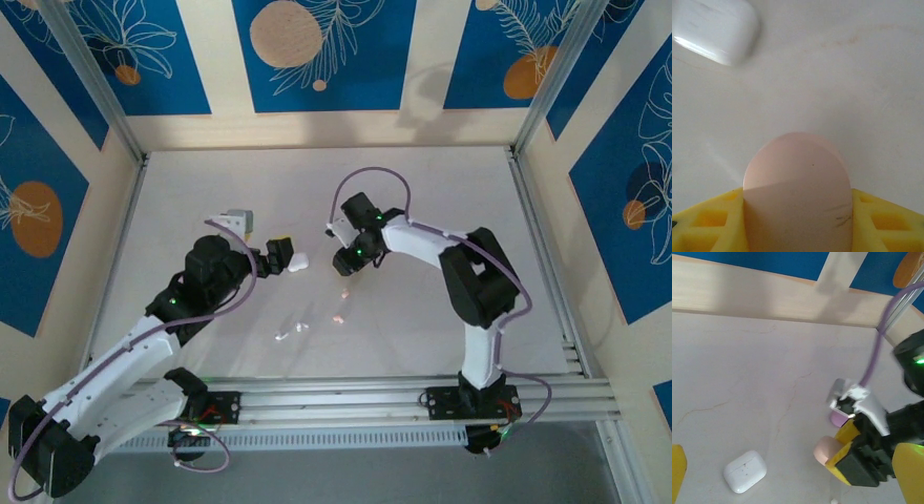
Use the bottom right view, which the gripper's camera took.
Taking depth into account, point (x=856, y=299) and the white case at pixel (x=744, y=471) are 65.5 cm apart.
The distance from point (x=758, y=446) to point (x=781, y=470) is 5.4 cm.
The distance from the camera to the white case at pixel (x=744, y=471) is 28.7 cm.
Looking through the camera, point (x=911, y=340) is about 22.6 cm away.
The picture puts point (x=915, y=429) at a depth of 23.5 cm.
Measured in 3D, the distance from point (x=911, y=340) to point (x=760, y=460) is 25.5 cm.
